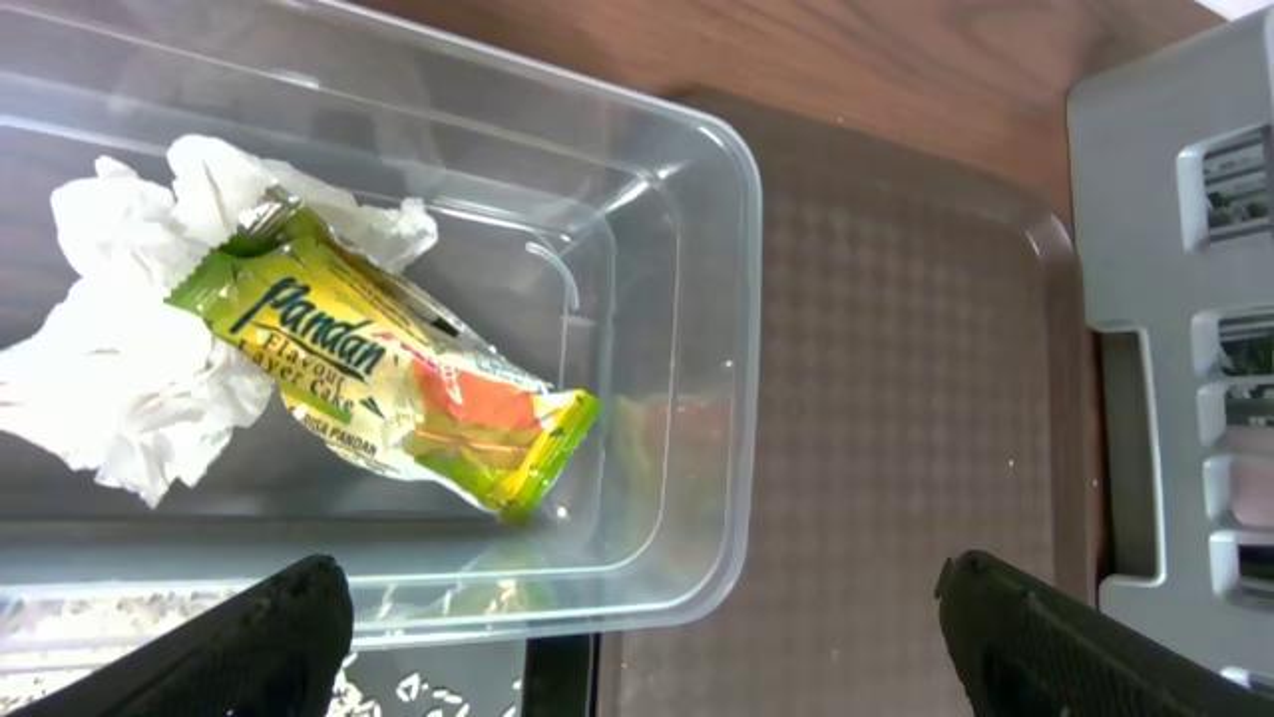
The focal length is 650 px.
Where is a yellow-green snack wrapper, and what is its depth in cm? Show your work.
Pixel: (401, 387)
Opposite edges: (209, 255), (552, 483)
Span in the image = √((552 - 209)² + (483 - 255)²) = 412 px
Actual span ≈ 12.7 cm
Depth = focal length × actual span / span in the image = 650 × 12.7 / 412 = 20.0 cm
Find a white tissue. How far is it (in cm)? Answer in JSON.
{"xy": [130, 391], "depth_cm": 17.8}
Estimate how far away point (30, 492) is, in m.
0.183
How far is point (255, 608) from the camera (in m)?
0.074
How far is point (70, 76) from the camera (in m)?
0.183
